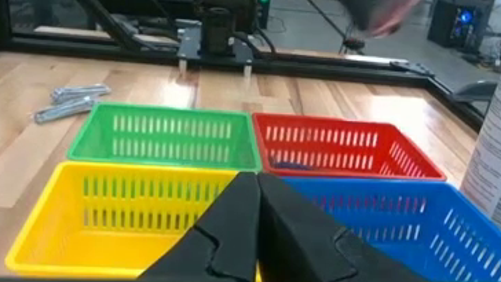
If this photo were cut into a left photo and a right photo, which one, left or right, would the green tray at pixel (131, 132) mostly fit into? left
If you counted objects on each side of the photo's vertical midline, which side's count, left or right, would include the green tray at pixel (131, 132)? left
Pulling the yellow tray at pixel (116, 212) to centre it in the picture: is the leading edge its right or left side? right
